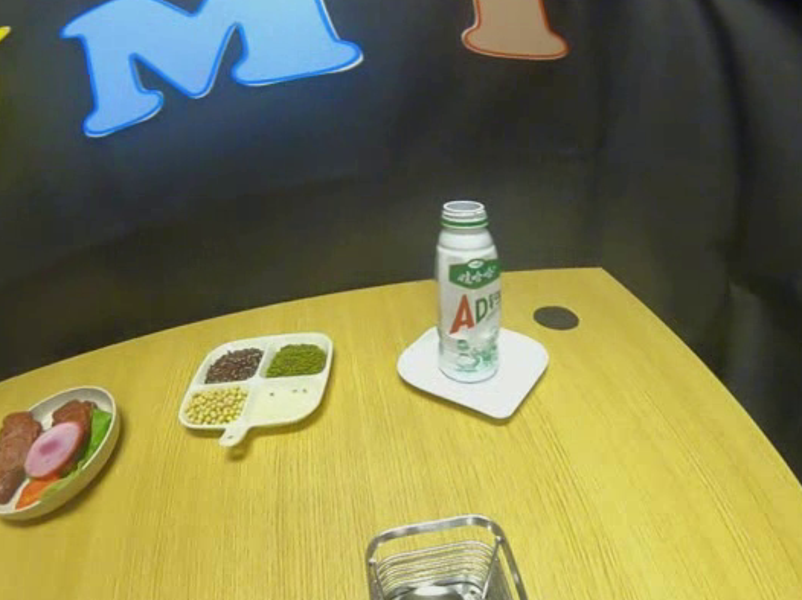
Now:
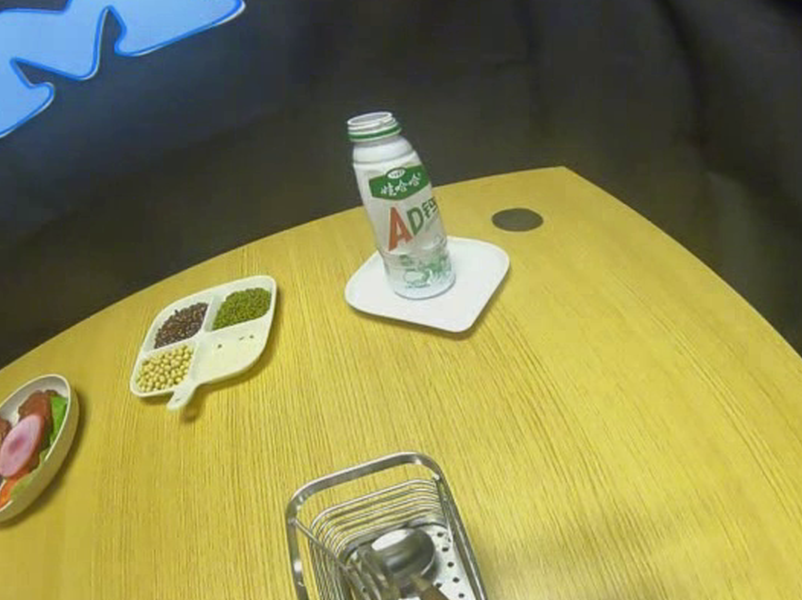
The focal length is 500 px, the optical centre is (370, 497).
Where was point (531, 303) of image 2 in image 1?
[562, 399]
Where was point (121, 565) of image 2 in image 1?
[149, 583]
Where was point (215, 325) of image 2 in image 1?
[269, 373]
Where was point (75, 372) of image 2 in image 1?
[118, 389]
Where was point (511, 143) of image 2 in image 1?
[562, 243]
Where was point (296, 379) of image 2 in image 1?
[345, 438]
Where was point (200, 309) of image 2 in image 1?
[254, 355]
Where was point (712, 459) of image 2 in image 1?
[704, 549]
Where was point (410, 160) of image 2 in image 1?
[490, 253]
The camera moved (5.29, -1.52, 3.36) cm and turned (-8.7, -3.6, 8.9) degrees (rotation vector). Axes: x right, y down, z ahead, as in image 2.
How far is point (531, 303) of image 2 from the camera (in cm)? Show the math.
In image 1: (562, 399)
Lens distortion: too large to triangulate
Depth ≈ 37.8 cm
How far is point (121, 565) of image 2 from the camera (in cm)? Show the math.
In image 1: (149, 583)
Lens distortion: too large to triangulate
Depth ≈ 35.9 cm
